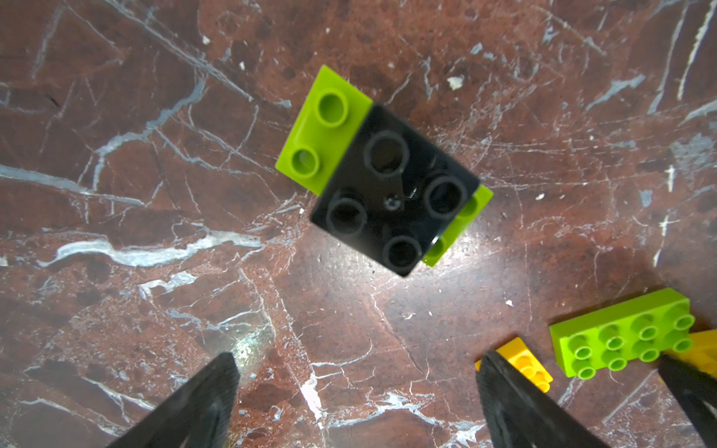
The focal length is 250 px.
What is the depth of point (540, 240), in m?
0.130
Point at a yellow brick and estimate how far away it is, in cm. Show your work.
Pixel: (514, 350)
Opposite edges: (507, 343), (551, 382)
Size in pixels = sqrt((551 - 507)**2 + (382 - 343)**2) = 59 px
Real size ~ 3.5 cm
Distance = focal length * real size / size in pixels = 250 * 3.5 / 59 = 14.8 cm
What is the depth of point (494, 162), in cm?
11.6
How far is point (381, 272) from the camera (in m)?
0.138
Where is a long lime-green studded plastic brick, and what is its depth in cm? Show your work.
Pixel: (641, 327)
Opposite edges: (615, 305), (631, 359)
Size in pixels = sqrt((631 - 615)**2 + (359 - 305)**2) = 56 px
Real size ~ 3.1 cm
Distance = focal length * real size / size in pixels = 250 * 3.1 / 56 = 13.8 cm
